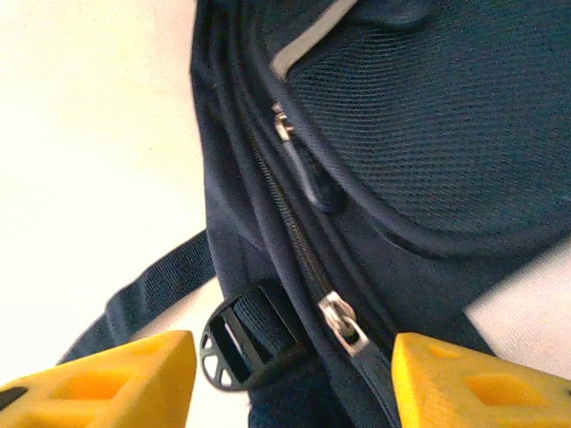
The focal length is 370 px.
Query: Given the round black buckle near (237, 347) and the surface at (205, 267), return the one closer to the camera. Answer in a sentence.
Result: Pretty sure it's the round black buckle near (237, 347).
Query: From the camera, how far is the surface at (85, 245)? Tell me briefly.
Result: 21.8 cm or so.
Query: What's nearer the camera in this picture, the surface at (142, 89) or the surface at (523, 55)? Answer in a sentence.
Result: The surface at (523, 55) is nearer the lens.
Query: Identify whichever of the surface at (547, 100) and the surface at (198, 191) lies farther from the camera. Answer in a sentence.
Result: It would be the surface at (198, 191).
